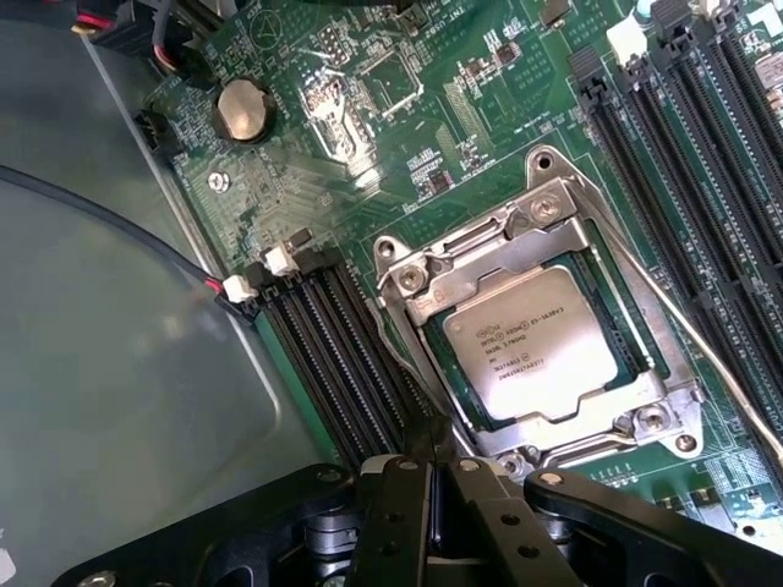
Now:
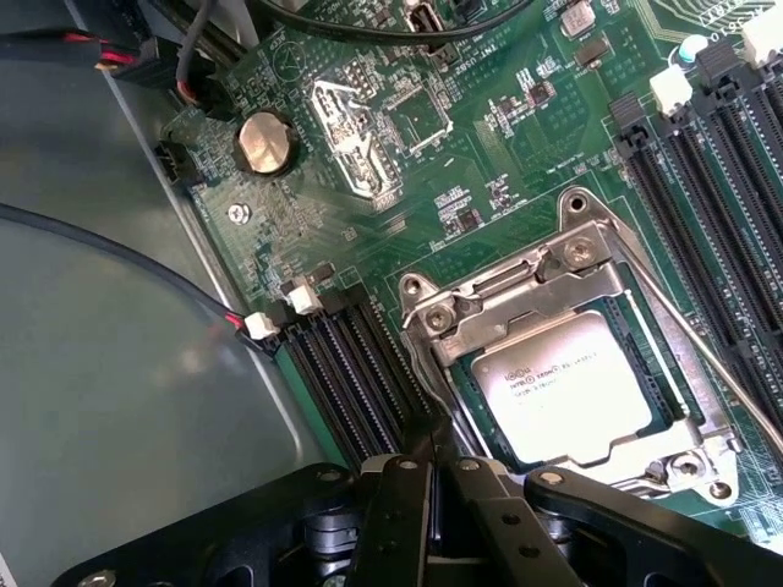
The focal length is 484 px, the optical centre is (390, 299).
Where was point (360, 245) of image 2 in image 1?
[335, 209]
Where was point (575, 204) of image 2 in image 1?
[543, 163]
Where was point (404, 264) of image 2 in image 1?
[378, 227]
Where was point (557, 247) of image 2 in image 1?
[524, 204]
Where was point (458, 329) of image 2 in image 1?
[430, 288]
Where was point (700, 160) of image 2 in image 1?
[660, 116]
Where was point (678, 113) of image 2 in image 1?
[635, 65]
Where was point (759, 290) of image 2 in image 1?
[719, 242]
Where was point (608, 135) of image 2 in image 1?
[573, 93]
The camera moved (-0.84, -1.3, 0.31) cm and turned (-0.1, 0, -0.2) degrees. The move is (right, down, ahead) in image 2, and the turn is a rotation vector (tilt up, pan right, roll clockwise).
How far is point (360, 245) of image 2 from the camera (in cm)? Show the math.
Same point in image 1: (335, 209)
Lens distortion: small
With the camera's turn undone = (335, 209) rotated by (0.1, 0, 0.2) degrees = (335, 208)
Parallax in y = 208 - 245 = -37 px
Pixels from centre = 208 - 299 = -91 px
Depth = (focal length * move down - pixels from centre * move ahead) / parallax = (484 * (-1.3) - (-91) * 0.31) / (-37) = (-629.2 - (-28.21)) / (-37) = -600.99 / (-37) = 16.2 cm
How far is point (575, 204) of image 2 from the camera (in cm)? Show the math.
Same point in image 1: (543, 163)
Lens distortion: small
With the camera's turn undone = (543, 163) rotated by (0.1, 0, 0.2) degrees = (544, 163)
Parallax in y = 163 - 204 = -41 px
Pixels from centre = 163 - 299 = -136 px
Depth = (focal length * move down - pixels from centre * move ahead) / parallax = (484 * (-1.3) - (-136) * 0.31) / (-41) = (-629.2 - (-42.16)) / (-41) = -587.04 / (-41) = 14.3 cm
